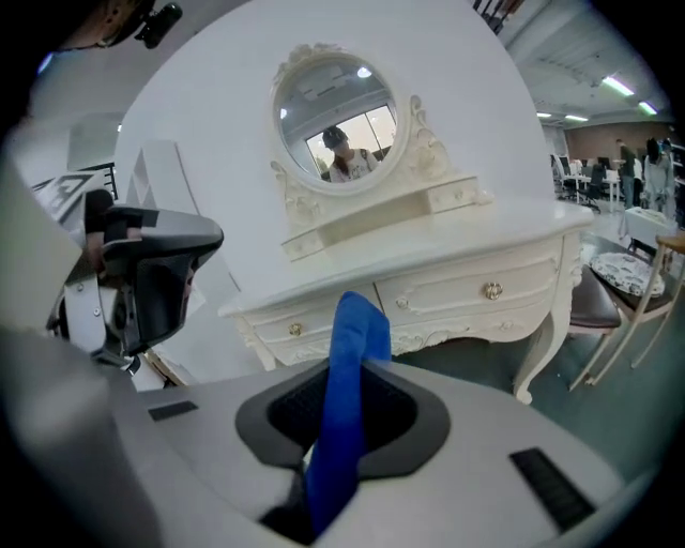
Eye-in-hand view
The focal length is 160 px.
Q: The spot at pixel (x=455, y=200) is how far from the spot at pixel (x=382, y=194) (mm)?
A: 251
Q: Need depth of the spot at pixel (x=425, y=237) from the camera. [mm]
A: 303
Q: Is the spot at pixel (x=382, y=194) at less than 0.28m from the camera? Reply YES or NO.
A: NO.
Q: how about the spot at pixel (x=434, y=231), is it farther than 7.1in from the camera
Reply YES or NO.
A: YES.
